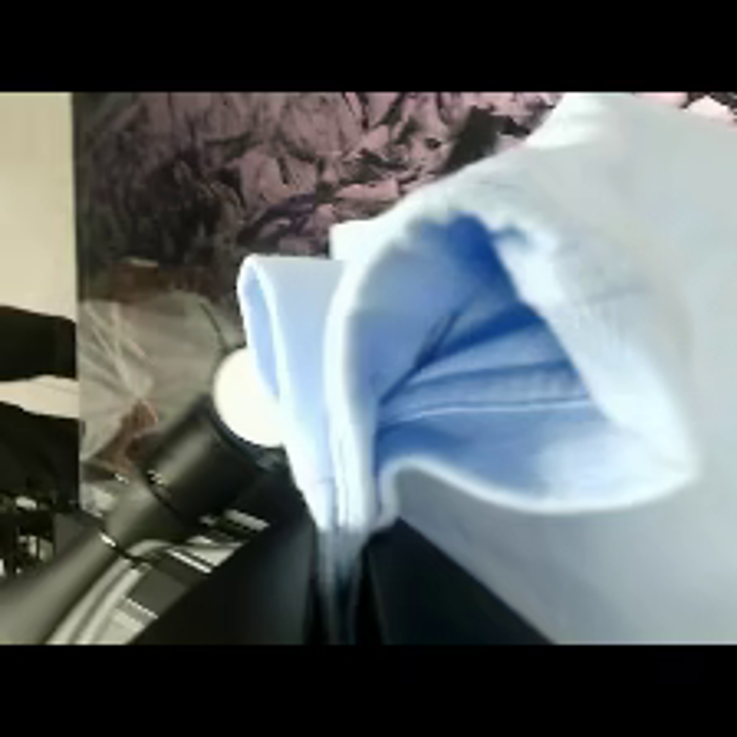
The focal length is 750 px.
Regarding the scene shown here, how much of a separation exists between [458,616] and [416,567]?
18 mm

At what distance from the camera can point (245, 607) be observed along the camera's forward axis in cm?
10.8

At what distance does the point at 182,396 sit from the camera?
33.28 inches

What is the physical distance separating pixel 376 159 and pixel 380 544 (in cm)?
52.6

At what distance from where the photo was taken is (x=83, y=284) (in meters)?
1.02

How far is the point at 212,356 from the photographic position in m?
0.80

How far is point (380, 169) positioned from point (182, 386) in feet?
1.16

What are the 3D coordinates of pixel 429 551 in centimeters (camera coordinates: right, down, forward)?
(1.9, 2.4, 13.0)

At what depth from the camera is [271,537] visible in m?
0.14

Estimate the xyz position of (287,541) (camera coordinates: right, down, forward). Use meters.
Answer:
(-0.006, 0.023, 0.133)

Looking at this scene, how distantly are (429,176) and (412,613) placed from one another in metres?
0.51

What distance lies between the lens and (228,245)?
76.5cm

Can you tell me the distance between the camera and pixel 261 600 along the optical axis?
109 mm

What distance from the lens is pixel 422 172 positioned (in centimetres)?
57.2

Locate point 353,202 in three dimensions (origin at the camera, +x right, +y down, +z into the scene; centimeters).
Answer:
(2.8, -17.3, 62.9)

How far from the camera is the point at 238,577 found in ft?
0.39
